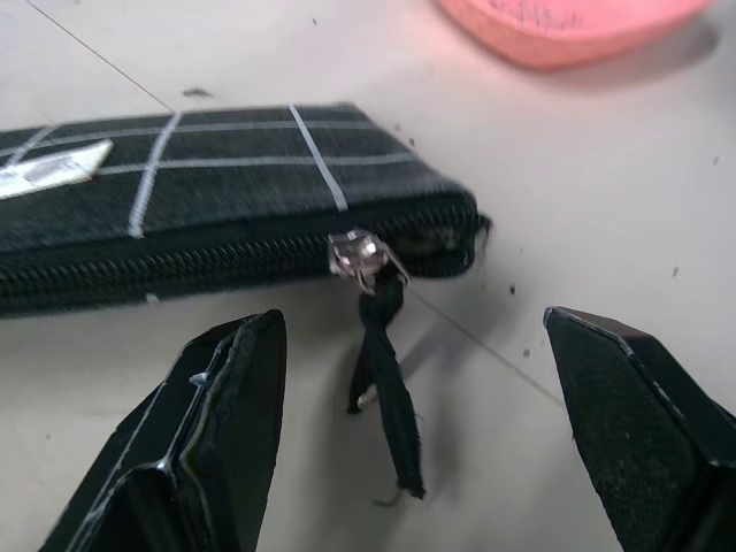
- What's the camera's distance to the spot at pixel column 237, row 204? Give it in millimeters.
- Roughly 97 mm from the viewpoint.
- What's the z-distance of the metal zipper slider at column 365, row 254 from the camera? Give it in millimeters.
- I'd say 94 mm.
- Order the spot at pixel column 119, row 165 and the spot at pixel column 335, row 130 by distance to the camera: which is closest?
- It looks like the spot at pixel column 119, row 165 is nearer.
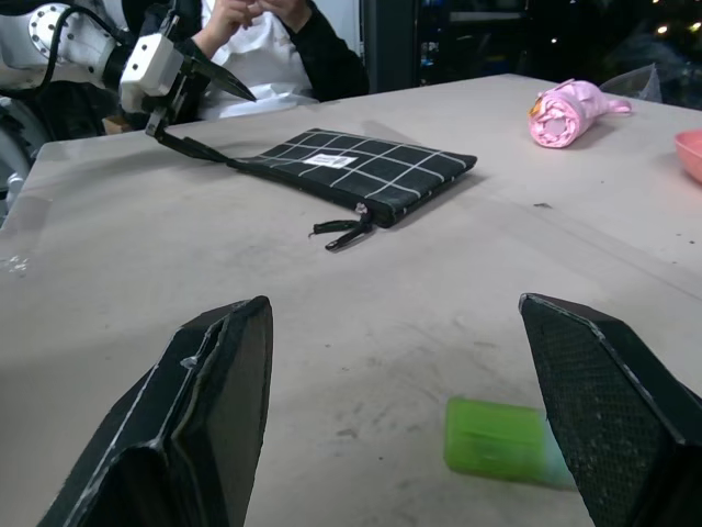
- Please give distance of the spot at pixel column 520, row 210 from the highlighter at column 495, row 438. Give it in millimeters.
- Around 232 mm.
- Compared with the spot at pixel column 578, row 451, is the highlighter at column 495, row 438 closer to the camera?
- no
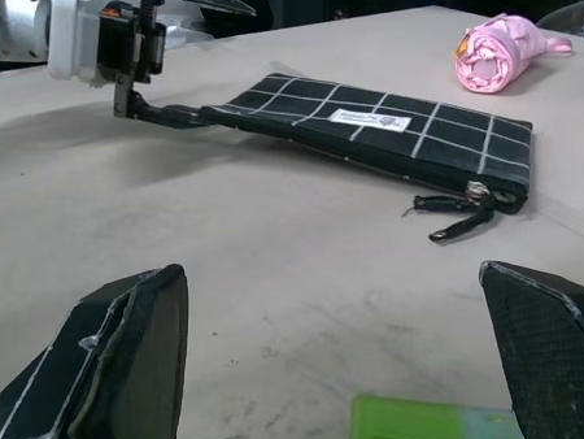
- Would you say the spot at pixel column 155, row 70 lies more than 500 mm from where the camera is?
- no
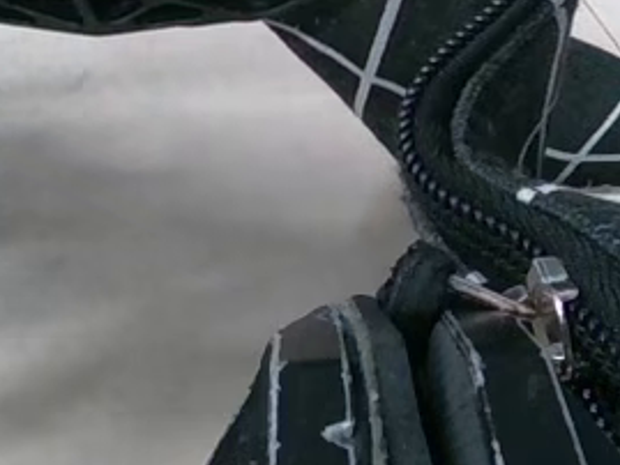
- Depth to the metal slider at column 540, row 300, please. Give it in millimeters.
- That's 88 mm.
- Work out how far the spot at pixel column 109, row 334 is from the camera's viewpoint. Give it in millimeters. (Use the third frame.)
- Maybe 67 mm.
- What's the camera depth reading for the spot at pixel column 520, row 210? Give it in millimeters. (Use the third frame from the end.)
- Roughly 346 mm.
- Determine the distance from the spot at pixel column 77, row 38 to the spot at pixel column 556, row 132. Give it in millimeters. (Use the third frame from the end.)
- Somewhere around 481 mm.
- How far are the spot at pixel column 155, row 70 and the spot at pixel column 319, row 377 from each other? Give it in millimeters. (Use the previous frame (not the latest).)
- Just about 240 mm.
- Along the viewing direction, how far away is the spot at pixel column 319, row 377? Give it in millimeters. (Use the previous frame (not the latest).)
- The depth is 204 mm.
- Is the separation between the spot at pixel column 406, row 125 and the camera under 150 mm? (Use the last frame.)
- yes
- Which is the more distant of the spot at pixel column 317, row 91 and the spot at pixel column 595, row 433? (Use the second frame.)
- The farther one is the spot at pixel column 317, row 91.
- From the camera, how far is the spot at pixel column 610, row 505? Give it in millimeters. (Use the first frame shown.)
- That's 74 mm.
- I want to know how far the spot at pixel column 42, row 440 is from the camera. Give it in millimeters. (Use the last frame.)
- About 181 mm.
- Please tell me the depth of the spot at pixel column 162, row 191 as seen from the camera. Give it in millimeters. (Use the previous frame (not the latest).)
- Somewhere near 330 mm.
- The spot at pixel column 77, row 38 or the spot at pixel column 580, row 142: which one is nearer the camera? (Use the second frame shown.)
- I'd say the spot at pixel column 77, row 38.
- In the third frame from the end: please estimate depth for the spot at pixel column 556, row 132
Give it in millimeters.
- Depth: 445 mm.
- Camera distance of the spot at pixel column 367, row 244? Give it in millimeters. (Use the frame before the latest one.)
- 280 mm.
